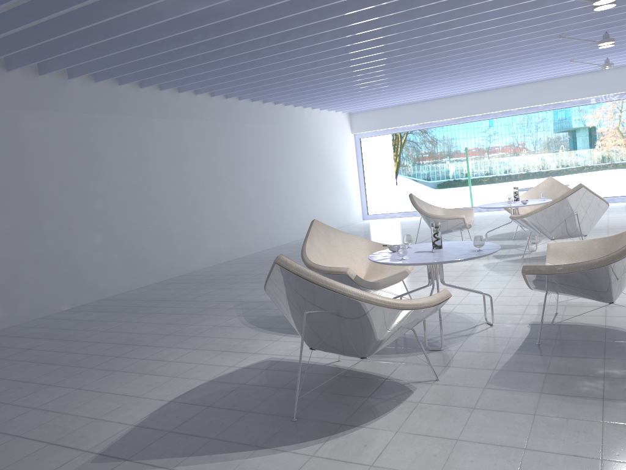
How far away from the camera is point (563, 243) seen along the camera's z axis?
3621mm

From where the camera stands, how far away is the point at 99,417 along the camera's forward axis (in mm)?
2756

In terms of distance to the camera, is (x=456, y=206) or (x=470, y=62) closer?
(x=470, y=62)

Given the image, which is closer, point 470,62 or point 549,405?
point 549,405

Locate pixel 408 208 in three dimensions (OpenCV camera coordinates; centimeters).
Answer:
(244, -66, 1385)

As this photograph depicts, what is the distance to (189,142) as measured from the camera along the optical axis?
7598 millimetres

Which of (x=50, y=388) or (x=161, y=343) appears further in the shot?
(x=161, y=343)

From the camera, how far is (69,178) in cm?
589

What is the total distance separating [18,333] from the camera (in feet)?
16.1

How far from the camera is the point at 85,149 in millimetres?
6089

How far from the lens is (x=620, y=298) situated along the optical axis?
381cm

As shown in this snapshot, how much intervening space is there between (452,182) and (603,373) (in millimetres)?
10994

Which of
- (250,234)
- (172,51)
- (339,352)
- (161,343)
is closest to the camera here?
(339,352)

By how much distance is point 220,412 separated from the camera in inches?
104

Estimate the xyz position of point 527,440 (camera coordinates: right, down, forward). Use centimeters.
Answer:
(81, 78, 206)

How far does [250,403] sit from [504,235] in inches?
228

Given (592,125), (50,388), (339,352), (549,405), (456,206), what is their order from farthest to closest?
1. (456,206)
2. (592,125)
3. (50,388)
4. (339,352)
5. (549,405)

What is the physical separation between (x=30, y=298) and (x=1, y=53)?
232 cm

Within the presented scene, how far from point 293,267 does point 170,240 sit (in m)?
5.13

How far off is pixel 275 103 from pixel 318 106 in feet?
4.61

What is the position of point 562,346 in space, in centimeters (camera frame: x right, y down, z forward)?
(139, 62, 302)

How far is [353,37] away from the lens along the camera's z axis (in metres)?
5.77

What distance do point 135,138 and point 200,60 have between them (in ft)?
4.79
